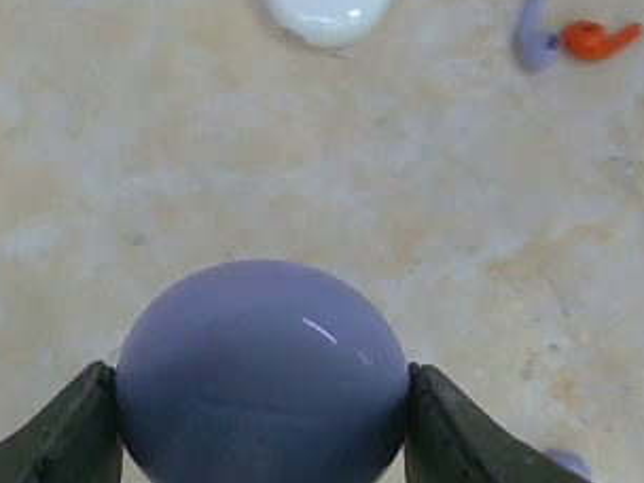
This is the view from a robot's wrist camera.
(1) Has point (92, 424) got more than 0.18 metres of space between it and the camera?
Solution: no
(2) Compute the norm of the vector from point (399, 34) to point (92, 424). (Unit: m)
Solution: 0.246
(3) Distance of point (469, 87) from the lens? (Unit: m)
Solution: 0.329
